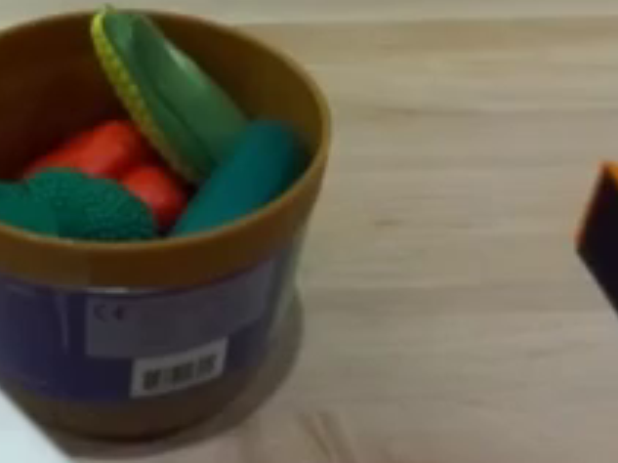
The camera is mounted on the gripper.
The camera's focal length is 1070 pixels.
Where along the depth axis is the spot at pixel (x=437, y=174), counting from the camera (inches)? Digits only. 19.8
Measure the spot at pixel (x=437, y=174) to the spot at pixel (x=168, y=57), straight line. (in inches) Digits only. 6.8
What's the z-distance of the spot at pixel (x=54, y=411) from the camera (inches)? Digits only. 13.8
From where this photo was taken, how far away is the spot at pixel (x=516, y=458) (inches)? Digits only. 15.1
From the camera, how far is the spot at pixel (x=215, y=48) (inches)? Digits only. 15.6
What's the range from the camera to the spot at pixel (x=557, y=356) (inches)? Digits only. 16.7
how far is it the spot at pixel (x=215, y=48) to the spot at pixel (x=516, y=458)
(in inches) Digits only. 6.9
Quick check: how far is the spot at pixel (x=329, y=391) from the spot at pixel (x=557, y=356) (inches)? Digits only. 3.5
